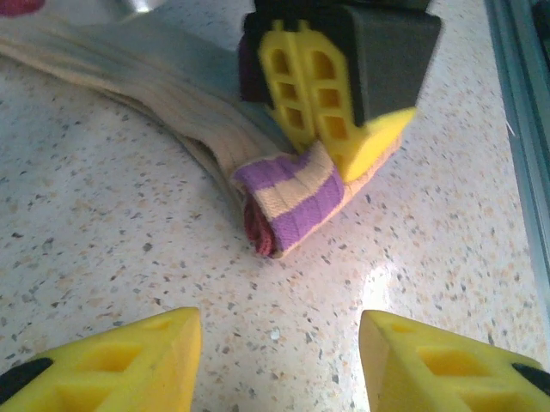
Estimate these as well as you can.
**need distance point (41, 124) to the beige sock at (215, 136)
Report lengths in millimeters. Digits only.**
80

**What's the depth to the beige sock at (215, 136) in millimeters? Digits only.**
169

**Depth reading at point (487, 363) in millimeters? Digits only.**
62

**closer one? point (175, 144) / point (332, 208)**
point (332, 208)

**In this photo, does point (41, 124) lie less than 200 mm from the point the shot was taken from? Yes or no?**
yes

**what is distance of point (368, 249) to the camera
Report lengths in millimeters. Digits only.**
161

